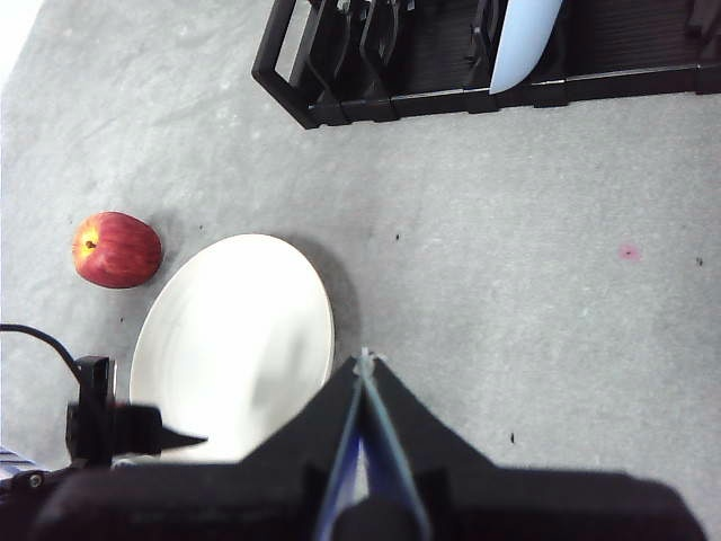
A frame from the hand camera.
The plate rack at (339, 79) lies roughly 36 cm from the fingertips.
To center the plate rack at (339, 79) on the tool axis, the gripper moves 2 cm to the left and 7 cm up.
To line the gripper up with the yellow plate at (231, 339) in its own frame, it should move 12 cm to the left and 14 cm down.
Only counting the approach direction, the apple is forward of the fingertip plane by 32 cm.
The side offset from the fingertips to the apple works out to 23 cm to the left.
